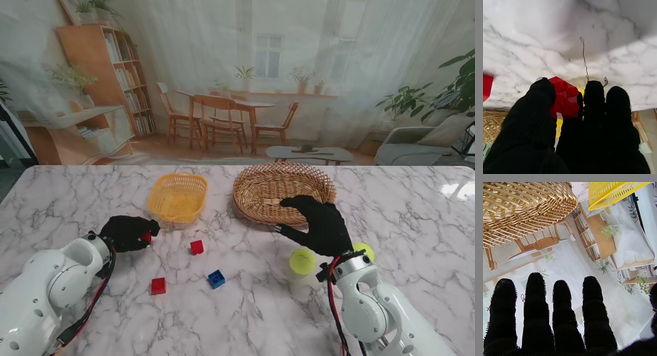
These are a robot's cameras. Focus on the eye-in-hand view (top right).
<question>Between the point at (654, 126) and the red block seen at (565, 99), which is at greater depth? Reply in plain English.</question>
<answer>Between the point at (654, 126) and the red block seen at (565, 99), the object deeper in the scene is the point at (654, 126).</answer>
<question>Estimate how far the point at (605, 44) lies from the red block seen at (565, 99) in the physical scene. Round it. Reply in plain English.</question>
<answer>A straight line from the red block seen at (565, 99) to the point at (605, 44) would be 8 cm long.</answer>
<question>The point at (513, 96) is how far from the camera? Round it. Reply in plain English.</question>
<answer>The distance between the lens and the point at (513, 96) is 26 cm.</answer>
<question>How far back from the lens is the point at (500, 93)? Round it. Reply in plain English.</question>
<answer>The photo places the point at (500, 93) at a depth of 25 cm.</answer>
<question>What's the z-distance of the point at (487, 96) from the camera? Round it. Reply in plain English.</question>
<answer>Along the camera's viewing axis, the point at (487, 96) is 18 cm out.</answer>
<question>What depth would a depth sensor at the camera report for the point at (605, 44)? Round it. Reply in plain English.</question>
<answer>Relative to the camera, the point at (605, 44) sits at a depth of 14 cm.</answer>
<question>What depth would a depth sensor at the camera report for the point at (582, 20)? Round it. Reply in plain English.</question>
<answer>In camera coordinates, the point at (582, 20) has a depth of 12 cm.</answer>
